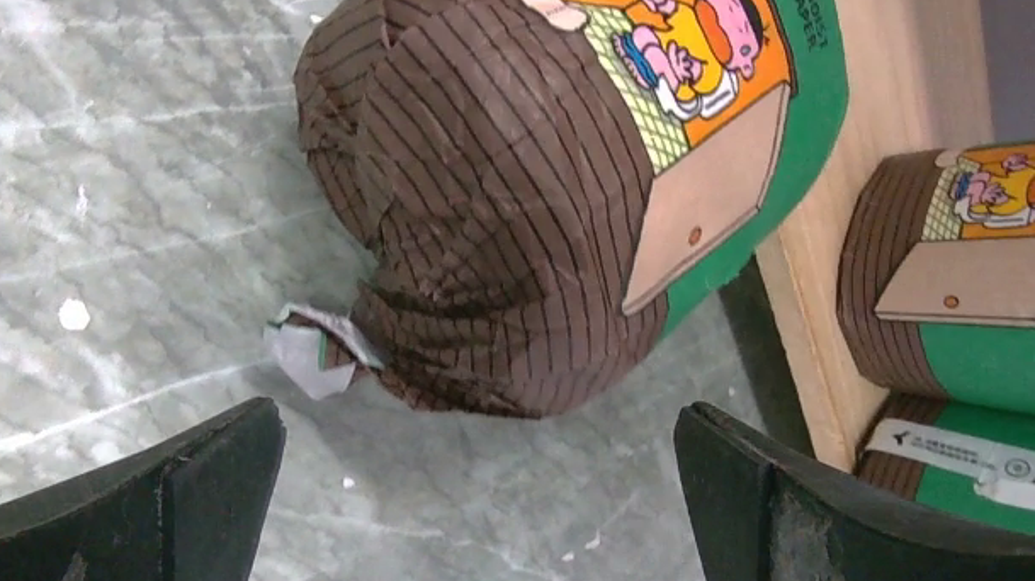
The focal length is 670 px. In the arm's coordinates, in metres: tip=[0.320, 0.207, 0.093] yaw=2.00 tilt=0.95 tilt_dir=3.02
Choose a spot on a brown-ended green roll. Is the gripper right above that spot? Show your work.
Brown-ended green roll: pixel (938, 252)
Spot straight below the gripper: (414, 383)
Error right in the picture ≈ 0.194 m
Error up in the picture ≈ 0.037 m
Picture right, in the arm's axes = (cos(yaw), sin(yaw)) = (cos(2.00), sin(2.00)) = (-0.416, 0.909)
Picture up, in the arm's axes = (-sin(yaw), cos(yaw)) = (-0.909, -0.416)
Move = error right × picture right + error up × picture up = 0.194 × (-0.416, 0.909) + 0.037 × (-0.909, -0.416) = (-0.114, 0.161) m
New position = tip + move = (0.320, 0.207) + (-0.114, 0.161) = (0.206, 0.368) m
Length of the move = √((-0.114)² + 0.161²) = 0.197 m
Lined up (within 0.02 m)? 0.197 ≥ 0.02, so no
